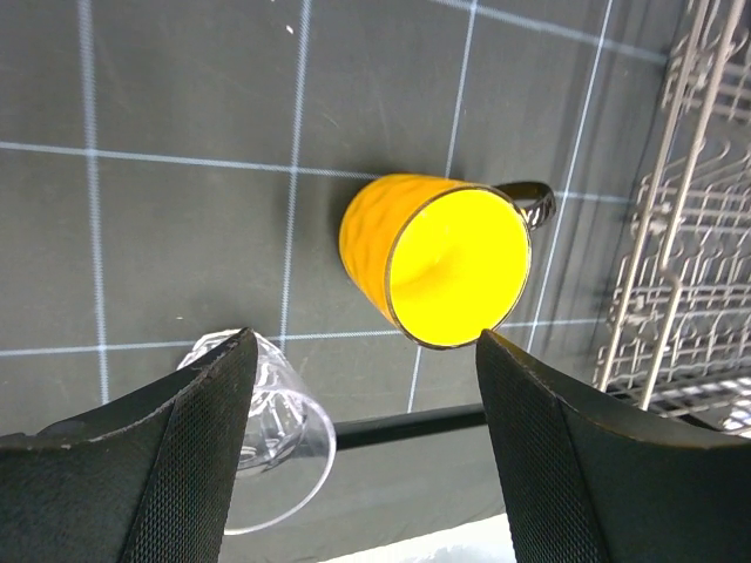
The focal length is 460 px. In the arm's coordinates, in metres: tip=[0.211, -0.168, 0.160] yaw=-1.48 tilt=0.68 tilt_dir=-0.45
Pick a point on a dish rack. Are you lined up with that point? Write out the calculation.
Dish rack: pixel (676, 357)
Going straight down, the gripper lands at: (274, 246)
Offset right in the picture ~ 0.394 m
Offset up in the picture ~ -0.146 m
Picture right, in the arm's axes = (cos(yaw), sin(yaw)) = (cos(-1.48), sin(-1.48)) = (0.091, -0.996)
Picture up, in the arm's axes = (-sin(yaw), cos(yaw)) = (0.996, 0.091)
Move = offset right * picture right + offset up * picture up = 0.394 * (0.091, -0.996) + (-0.146) * (0.996, 0.091) = (-0.110, -0.406) m
New position = tip + move = (0.211, -0.168) + (-0.110, -0.406) = (0.101, -0.574) m
Length of the move = sqrt((-0.110)**2 + (-0.406)**2) = 0.421 m
Lined up (within 0.02 m)? 0.421 >= 0.02, so no
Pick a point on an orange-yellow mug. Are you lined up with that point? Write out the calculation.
Orange-yellow mug: pixel (434, 246)
Going straight down, the gripper lands at: (274, 246)
Offset right in the picture ~ 0.108 m
Offset up in the picture ~ -0.008 m
Picture right, in the arm's axes = (cos(yaw), sin(yaw)) = (cos(-1.48), sin(-1.48)) = (0.091, -0.996)
Picture up, in the arm's axes = (-sin(yaw), cos(yaw)) = (0.996, 0.091)
Move = offset right * picture right + offset up * picture up = 0.108 * (0.091, -0.996) + (-0.008) * (0.996, 0.091) = (0.002, -0.108) m
New position = tip + move = (0.211, -0.168) + (0.002, -0.108) = (0.213, -0.276) m
Length of the move = sqrt(0.002**2 + (-0.108)**2) = 0.108 m
Lined up (within 0.02 m)? 0.108 >= 0.02, so no
